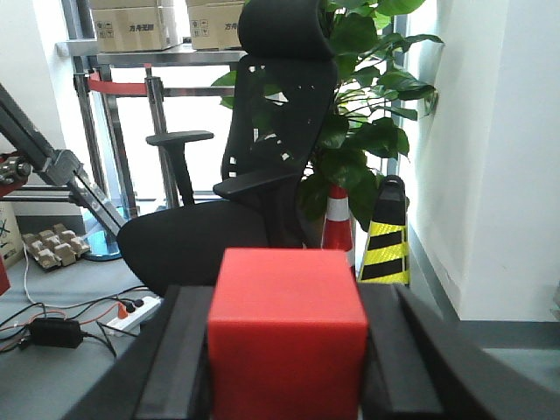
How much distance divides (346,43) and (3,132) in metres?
0.991

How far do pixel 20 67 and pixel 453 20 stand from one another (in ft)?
6.052

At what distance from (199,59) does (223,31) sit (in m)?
0.143

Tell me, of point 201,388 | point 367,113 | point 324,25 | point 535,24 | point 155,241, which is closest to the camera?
point 201,388

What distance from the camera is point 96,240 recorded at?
2.165 m

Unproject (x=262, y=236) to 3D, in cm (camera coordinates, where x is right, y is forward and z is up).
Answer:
(-5.0, 126.1, -12.3)

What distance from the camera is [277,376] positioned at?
84 millimetres

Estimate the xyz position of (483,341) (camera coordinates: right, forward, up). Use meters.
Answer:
(0.654, 1.396, -0.473)

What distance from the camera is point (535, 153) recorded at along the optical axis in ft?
3.813

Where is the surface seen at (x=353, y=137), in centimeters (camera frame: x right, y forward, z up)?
(25.7, 151.6, 20.1)

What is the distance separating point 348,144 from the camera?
1.502 metres

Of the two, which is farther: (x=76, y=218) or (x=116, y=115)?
(x=76, y=218)

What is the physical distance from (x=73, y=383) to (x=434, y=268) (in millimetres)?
1297

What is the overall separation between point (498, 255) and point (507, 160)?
29.5cm

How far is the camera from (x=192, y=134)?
4.696 feet

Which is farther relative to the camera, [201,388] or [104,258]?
[104,258]

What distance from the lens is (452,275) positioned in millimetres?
1441

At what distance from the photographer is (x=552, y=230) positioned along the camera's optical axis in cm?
122.6

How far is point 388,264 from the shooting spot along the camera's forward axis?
131.2 centimetres

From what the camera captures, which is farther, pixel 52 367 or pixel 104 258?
pixel 104 258

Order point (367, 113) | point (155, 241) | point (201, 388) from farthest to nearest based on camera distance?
point (367, 113)
point (155, 241)
point (201, 388)

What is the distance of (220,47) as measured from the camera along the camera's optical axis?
1.656 meters

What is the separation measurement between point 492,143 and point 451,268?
480 millimetres
